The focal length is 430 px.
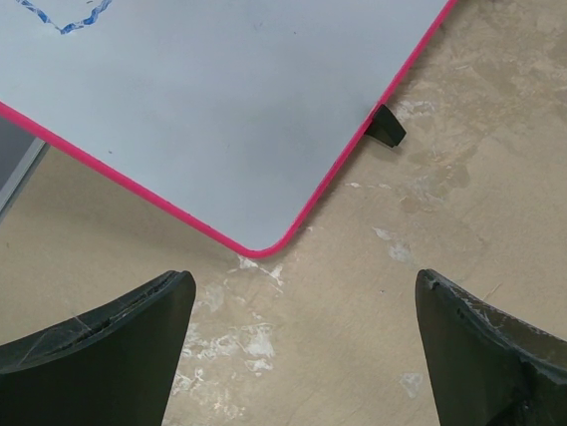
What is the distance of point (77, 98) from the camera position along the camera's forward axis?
0.222 m

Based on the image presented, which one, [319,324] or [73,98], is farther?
[319,324]

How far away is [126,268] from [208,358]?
93 mm

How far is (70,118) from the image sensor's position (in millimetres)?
223

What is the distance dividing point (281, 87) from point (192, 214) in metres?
0.096

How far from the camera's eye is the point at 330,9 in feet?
0.869

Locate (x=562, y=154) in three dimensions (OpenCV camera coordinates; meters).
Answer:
(0.210, -0.044, 0.302)

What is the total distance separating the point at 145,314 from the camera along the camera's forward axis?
0.111 metres

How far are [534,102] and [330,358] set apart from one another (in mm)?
248

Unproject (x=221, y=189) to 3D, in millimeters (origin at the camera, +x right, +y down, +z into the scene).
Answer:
(-37, -15, 270)

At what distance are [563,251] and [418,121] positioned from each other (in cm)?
14.3

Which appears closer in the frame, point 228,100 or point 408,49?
point 228,100

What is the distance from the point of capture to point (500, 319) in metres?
0.093

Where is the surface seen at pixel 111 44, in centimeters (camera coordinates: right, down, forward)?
(-8.6, -8.4, 22.1)

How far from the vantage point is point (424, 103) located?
1.064 ft

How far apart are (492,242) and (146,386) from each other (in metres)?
0.265

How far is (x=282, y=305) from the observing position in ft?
1.034

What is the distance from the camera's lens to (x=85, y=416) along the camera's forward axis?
85mm

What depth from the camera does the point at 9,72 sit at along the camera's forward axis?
0.207m

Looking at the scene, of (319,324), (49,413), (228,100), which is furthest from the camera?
(319,324)

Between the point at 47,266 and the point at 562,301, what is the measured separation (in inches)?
15.18

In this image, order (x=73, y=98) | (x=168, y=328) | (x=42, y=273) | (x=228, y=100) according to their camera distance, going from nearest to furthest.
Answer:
(x=168, y=328)
(x=73, y=98)
(x=228, y=100)
(x=42, y=273)

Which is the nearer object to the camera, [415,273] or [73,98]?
[73,98]
